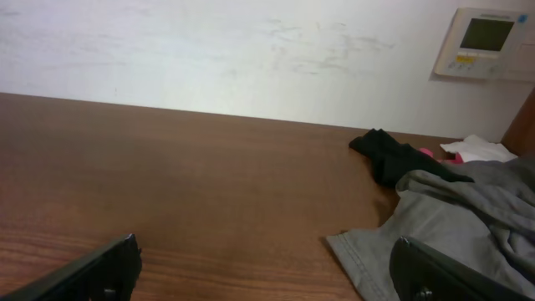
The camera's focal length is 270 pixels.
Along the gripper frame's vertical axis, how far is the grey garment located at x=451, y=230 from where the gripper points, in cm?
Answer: 13.2 centimeters down
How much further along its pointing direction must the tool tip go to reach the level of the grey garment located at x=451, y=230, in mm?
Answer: about 162 millimeters
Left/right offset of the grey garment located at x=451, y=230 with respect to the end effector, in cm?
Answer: 20.4 centimeters to the right
